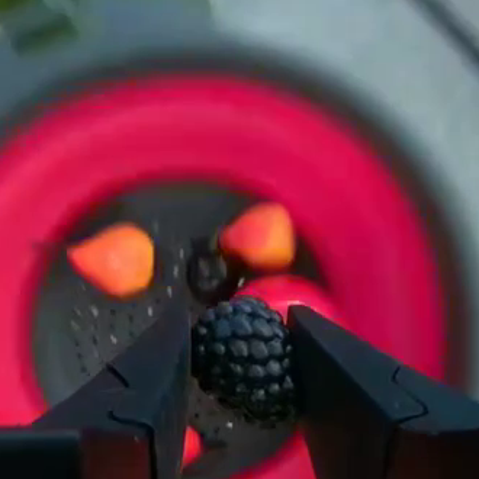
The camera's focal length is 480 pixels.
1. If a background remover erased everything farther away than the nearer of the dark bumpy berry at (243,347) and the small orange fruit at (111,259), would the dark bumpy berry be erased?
no
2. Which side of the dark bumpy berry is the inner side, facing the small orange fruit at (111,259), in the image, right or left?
left
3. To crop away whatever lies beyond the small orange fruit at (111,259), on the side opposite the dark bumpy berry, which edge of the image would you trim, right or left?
left
